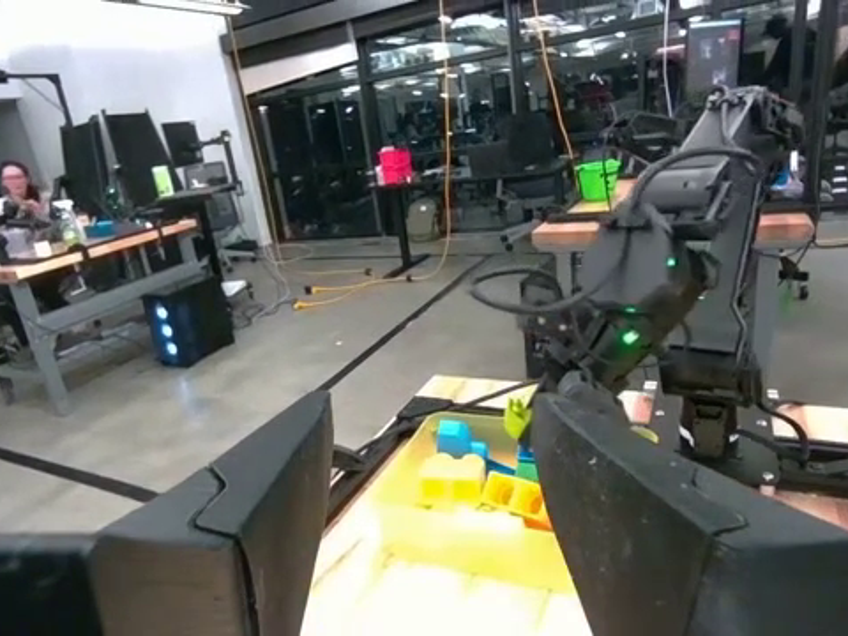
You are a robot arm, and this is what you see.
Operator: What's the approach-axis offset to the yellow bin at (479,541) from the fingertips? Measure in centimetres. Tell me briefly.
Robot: It's 31.6 cm.
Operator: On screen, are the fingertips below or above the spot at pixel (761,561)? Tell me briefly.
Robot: In the frame, the fingertips are above the spot at pixel (761,561).
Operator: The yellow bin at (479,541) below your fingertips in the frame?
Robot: Yes.
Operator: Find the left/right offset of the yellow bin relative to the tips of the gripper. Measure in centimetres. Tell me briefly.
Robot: Estimate: 7.1 cm right.
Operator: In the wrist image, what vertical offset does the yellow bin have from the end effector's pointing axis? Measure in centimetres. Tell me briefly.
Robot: Go 30.1 cm down.
